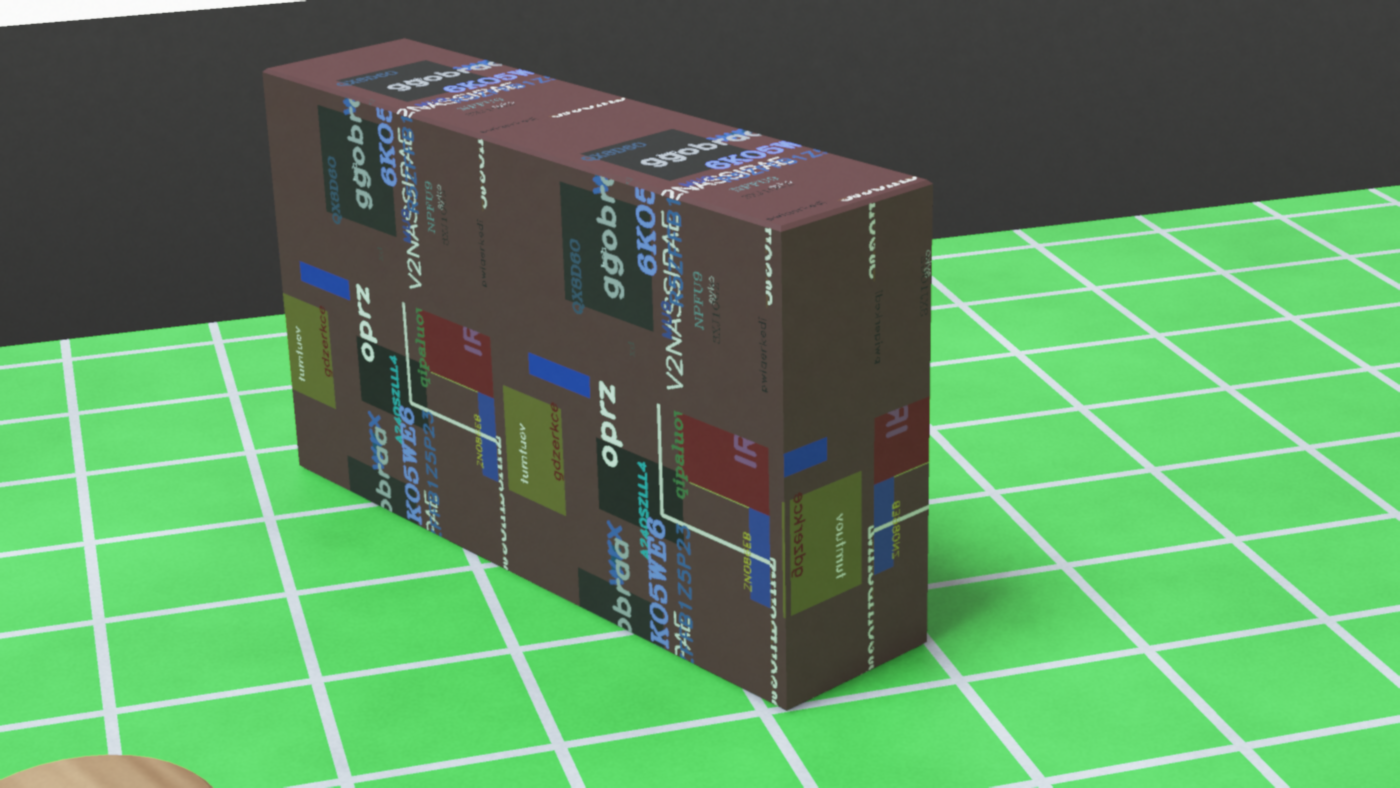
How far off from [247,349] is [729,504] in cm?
23.4

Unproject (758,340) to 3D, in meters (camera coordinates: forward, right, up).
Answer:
(0.436, 0.011, 0.010)

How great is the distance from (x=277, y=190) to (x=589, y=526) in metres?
0.12

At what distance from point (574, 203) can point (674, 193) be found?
29mm

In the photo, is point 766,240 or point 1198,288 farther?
point 1198,288

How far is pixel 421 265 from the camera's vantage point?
512 millimetres

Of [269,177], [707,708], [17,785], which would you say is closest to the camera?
[17,785]

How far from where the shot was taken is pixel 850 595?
46.4 cm

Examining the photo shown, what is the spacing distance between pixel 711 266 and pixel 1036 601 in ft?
0.37

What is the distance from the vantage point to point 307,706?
1.532ft

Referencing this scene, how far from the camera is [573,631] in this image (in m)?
0.49

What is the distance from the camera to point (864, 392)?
17.74 inches

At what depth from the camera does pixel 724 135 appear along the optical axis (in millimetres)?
479

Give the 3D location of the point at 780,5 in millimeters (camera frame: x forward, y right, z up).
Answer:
(4627, 154, 743)

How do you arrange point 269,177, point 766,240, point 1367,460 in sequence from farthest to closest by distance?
1. point 269,177
2. point 1367,460
3. point 766,240

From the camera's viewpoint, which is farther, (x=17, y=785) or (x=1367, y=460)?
(x=1367, y=460)

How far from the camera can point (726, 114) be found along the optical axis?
3912 mm

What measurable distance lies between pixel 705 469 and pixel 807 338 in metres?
0.04

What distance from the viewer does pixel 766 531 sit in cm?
45.0

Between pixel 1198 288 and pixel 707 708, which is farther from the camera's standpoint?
pixel 1198 288

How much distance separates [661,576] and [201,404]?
0.18m

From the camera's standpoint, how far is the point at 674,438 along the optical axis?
0.46 metres

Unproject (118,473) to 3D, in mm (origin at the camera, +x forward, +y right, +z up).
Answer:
(574, -138, -19)
